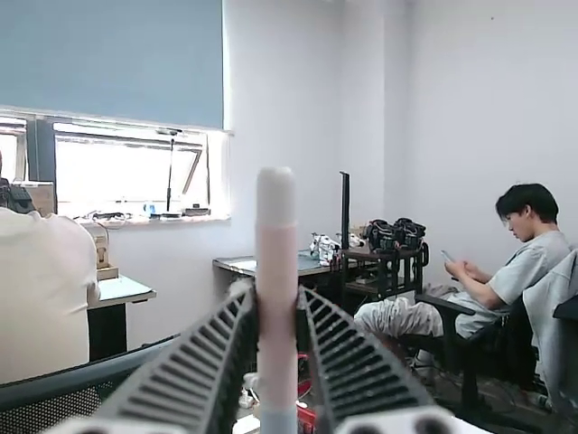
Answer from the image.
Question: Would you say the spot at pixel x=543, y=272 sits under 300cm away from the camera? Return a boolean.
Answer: True

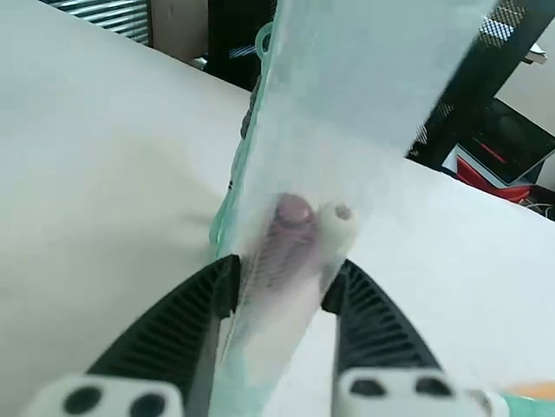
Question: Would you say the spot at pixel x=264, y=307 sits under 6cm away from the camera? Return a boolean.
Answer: False

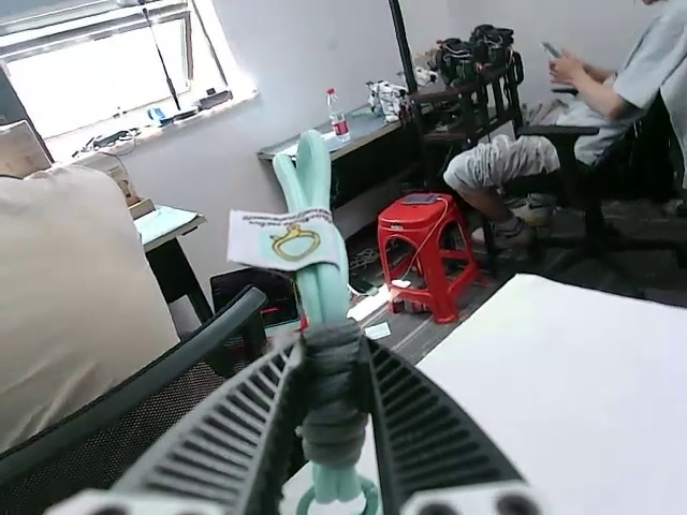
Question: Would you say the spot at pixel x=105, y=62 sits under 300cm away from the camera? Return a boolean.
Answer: True

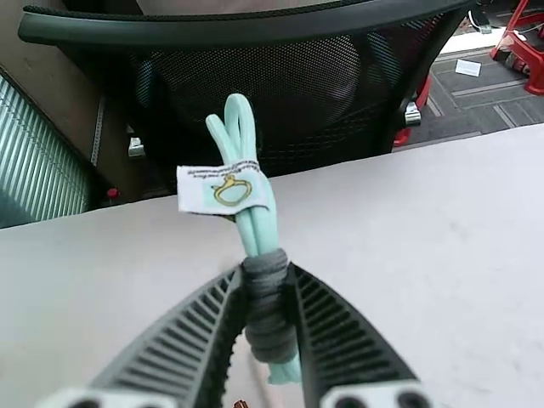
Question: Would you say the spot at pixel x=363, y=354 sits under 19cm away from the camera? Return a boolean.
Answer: True

